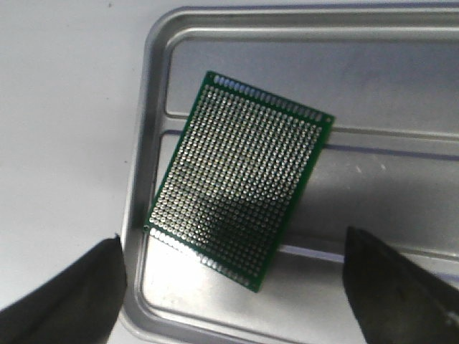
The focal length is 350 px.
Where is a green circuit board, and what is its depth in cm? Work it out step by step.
Position in the image: (249, 146)
Opposite edges: (201, 261), (271, 94)
Apparent span = sqrt((271 - 201)**2 + (261 - 94)**2) = 181 px
Actual span ~ 8.1 cm
Depth = focal length * actual span / apparent span = 350 * 8.1 / 181 = 15.7 cm
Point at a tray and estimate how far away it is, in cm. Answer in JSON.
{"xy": [378, 68], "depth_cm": 14.5}
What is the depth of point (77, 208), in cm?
18.3
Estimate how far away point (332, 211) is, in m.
0.146
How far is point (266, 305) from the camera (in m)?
0.151
